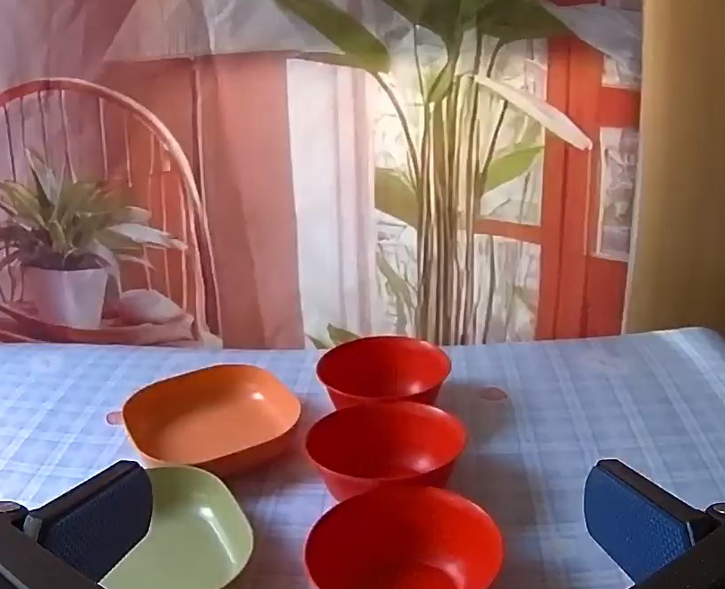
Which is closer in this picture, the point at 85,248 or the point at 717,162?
the point at 717,162

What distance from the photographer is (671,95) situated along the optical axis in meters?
0.688

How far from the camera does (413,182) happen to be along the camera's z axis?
758 millimetres

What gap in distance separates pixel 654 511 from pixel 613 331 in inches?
28.20

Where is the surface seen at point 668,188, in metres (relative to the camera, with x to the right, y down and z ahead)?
(0.358, -0.126, 0.725)

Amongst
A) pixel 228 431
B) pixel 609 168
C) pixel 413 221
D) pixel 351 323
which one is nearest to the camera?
pixel 228 431

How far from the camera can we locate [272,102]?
74.2 centimetres

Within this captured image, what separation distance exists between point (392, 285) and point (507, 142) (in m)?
0.221

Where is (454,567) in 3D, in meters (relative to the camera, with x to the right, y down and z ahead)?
(0.060, 0.180, 0.414)

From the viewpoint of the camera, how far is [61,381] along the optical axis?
2.249 ft

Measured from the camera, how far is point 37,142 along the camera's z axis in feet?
2.613

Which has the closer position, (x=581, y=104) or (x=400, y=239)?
(x=581, y=104)

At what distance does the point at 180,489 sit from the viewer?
48.2 cm

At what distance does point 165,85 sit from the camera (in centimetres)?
74.7

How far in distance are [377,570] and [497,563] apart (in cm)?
9.0

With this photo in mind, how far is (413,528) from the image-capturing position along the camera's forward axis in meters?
0.429

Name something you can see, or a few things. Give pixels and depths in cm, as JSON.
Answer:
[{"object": "green plate", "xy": [183, 535], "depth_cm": 45.6}, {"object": "orange plate", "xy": [212, 414], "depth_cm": 61.9}, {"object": "table", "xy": [622, 407], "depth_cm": 59.2}, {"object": "printed backdrop", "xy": [219, 41], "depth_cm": 71.9}]

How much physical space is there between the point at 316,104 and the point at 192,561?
508 mm
